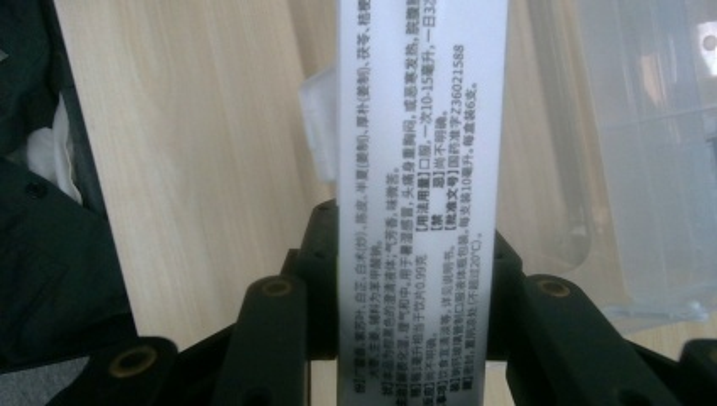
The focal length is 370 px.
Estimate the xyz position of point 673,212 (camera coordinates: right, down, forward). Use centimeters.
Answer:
(28.7, 0.9, 33.1)

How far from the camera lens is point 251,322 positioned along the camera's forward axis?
0.062 meters

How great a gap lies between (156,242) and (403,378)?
287 mm

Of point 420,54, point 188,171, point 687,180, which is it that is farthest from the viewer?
point 687,180

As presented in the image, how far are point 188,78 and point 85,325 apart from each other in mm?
315

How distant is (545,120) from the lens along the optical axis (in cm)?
31.6

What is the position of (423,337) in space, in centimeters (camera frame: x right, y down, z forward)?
(1.3, 2.6, 7.1)

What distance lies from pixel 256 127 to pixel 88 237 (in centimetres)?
22.8

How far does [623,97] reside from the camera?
31.9 centimetres

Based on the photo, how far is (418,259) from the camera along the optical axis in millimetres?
69

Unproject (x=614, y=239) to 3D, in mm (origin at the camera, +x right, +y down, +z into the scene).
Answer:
(231, 33, 329)

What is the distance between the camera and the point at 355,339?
72mm

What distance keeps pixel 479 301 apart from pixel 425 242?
0.017 m

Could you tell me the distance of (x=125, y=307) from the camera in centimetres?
41.2

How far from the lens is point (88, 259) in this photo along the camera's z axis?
37.9cm

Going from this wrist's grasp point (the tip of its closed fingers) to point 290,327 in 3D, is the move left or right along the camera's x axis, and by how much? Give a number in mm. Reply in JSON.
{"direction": "left", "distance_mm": 20}

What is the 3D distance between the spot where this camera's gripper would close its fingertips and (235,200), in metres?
0.220

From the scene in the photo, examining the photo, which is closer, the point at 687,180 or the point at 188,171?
the point at 188,171

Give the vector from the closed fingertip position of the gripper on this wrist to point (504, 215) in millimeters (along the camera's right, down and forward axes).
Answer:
(119, 5, 208)

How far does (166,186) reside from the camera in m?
0.299

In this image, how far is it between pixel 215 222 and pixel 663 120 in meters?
0.399

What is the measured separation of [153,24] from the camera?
29.0cm

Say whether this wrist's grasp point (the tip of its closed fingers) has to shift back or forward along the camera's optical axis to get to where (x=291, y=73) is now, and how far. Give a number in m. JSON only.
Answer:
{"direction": "forward", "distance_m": 0.186}

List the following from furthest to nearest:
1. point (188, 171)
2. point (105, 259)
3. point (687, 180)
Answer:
point (105, 259) → point (687, 180) → point (188, 171)

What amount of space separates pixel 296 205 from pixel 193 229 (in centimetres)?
8.7

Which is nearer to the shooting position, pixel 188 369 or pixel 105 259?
pixel 188 369

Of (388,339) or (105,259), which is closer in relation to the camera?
(388,339)
